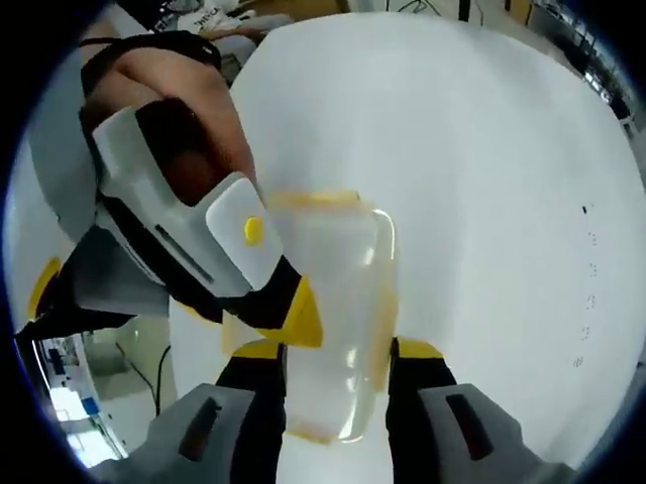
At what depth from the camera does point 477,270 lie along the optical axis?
6.47 inches

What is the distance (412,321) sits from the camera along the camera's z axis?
17.4 centimetres

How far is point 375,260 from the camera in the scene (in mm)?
190

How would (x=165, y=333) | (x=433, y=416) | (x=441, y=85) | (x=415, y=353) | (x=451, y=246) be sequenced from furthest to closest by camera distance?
(x=165, y=333)
(x=441, y=85)
(x=451, y=246)
(x=415, y=353)
(x=433, y=416)

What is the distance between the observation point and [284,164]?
0.228 meters

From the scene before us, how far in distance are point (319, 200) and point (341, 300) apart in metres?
0.100

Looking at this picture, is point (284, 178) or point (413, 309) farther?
point (284, 178)

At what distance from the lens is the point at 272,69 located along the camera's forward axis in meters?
0.275

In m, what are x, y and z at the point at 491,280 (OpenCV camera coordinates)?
(0.151, 0.033, 0.159)

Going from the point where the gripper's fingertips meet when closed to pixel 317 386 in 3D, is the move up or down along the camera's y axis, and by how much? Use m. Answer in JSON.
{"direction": "down", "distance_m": 0.089}

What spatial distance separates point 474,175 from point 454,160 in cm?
2.6

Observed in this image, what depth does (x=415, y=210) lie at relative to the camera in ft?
0.613

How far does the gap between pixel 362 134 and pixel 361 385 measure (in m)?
0.259

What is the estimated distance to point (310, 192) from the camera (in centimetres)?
21.5

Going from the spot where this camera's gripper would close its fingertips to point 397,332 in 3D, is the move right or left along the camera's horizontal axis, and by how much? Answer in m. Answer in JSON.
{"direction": "right", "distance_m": 0.048}

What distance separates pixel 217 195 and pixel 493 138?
27.4 centimetres

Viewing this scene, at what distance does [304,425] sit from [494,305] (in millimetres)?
239

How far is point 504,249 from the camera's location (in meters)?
0.159

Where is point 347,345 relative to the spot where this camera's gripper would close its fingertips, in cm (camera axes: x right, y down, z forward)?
(0.4, 3.8, 5.7)

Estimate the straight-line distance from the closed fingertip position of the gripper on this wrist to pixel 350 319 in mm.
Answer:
61

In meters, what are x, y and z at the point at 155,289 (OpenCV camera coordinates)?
(-0.282, 0.072, 0.255)

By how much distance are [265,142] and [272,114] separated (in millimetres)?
51

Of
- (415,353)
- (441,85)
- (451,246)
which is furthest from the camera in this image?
(441,85)

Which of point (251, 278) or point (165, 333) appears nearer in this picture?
point (251, 278)

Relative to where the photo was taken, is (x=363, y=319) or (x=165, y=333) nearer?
(x=363, y=319)

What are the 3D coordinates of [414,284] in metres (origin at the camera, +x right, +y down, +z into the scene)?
(0.074, 0.035, 0.178)

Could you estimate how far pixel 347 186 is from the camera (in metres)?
0.206
